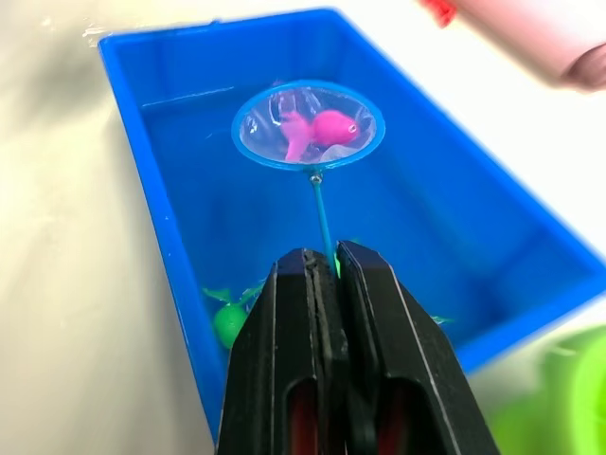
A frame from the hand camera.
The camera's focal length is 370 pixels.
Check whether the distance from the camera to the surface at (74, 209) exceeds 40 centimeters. Nope
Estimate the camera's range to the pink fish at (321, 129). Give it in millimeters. 186 millimeters
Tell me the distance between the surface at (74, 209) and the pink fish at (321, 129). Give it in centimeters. 18.9 centimeters
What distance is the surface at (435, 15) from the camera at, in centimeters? 50.3 centimeters
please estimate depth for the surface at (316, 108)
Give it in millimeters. 194 millimeters
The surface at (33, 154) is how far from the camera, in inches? 11.3 inches
